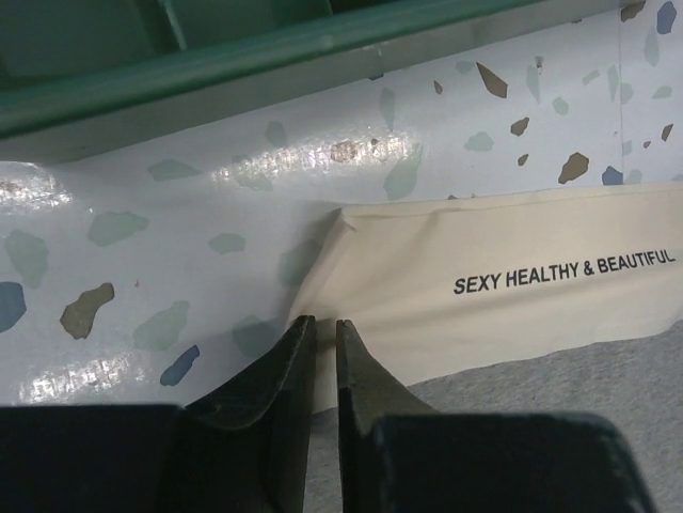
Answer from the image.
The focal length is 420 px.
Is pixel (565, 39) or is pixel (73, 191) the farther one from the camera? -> pixel (565, 39)
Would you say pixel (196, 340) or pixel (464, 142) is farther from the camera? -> pixel (464, 142)
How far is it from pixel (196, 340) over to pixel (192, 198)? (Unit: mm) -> 47
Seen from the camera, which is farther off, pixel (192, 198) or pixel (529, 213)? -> pixel (529, 213)
